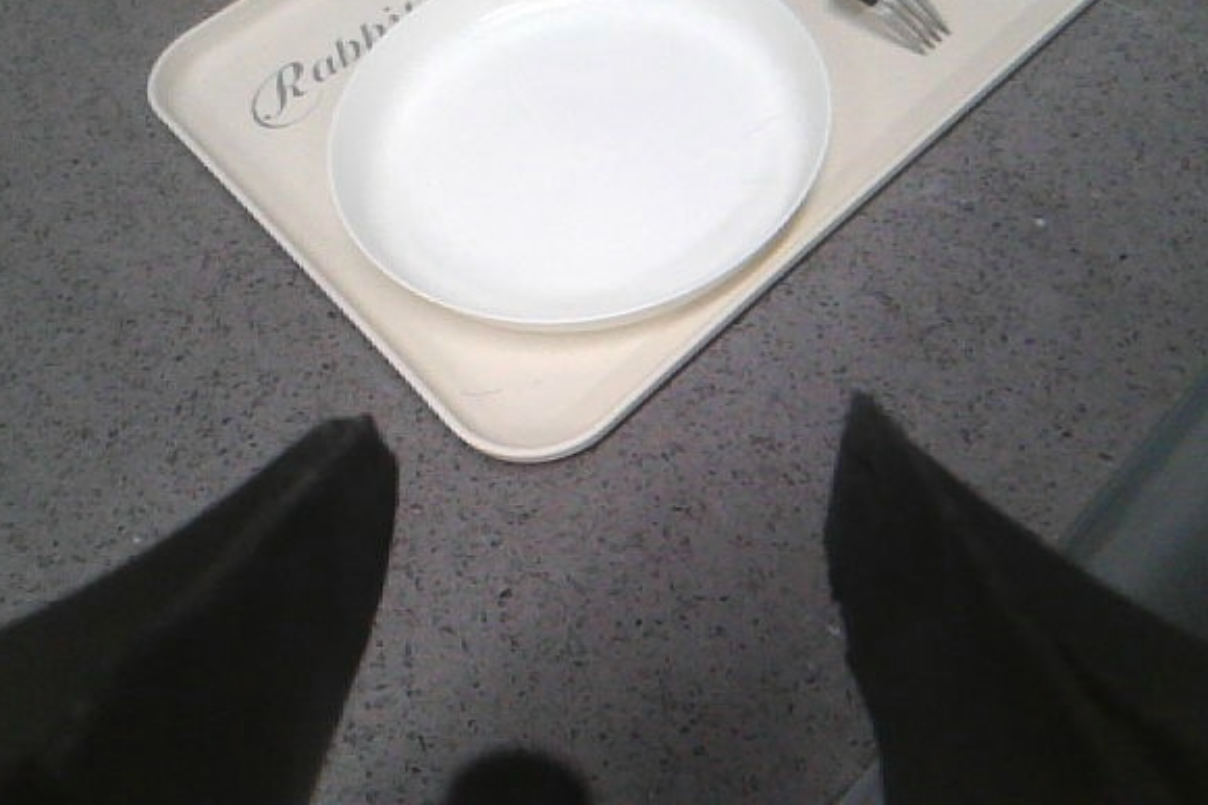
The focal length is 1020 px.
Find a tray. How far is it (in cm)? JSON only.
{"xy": [246, 86], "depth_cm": 43.1}
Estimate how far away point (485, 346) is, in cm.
34.0
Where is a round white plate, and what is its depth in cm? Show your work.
Pixel: (593, 127)
Opposite edges: (332, 173), (830, 102)
Size in pixels = sqrt((830 - 332)^2 + (173 - 102)^2) = 503 px
Physical size: about 18.1 cm
Depth = focal length * physical size / size in pixels = 1020 * 18.1 / 503 = 36.7 cm
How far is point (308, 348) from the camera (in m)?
0.351
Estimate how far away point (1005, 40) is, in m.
0.391
